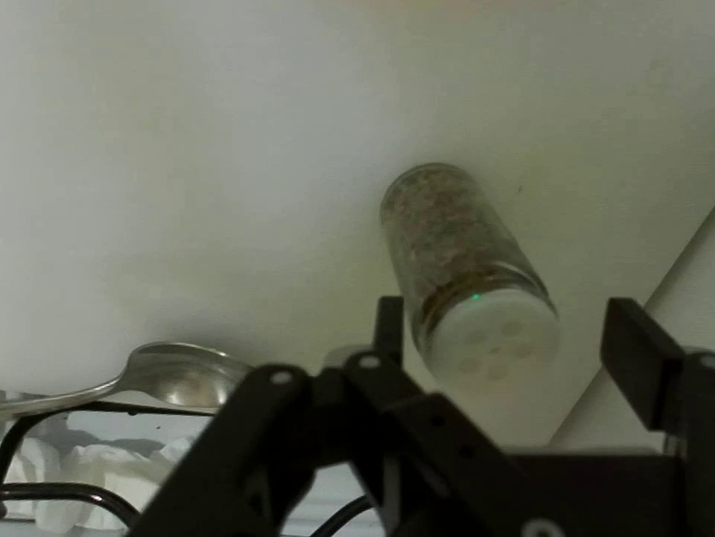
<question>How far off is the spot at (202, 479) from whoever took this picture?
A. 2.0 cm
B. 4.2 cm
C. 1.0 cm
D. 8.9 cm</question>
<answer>D.</answer>
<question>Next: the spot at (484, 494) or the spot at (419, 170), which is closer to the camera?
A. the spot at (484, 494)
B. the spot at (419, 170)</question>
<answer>A.</answer>
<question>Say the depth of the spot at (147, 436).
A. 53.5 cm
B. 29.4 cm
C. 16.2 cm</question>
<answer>B.</answer>
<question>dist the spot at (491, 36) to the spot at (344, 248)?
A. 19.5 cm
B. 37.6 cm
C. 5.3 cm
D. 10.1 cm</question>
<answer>D.</answer>
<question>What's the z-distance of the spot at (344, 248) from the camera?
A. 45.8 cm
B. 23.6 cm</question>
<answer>B.</answer>
